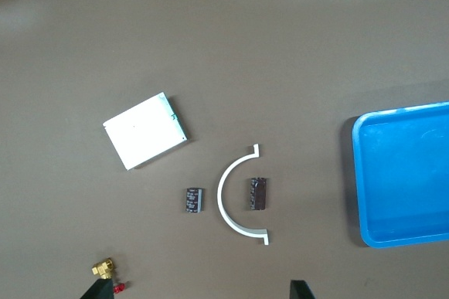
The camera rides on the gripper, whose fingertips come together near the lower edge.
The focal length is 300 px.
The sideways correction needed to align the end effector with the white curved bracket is 8.2 cm to the right.
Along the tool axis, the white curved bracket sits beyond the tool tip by 42.3 cm.
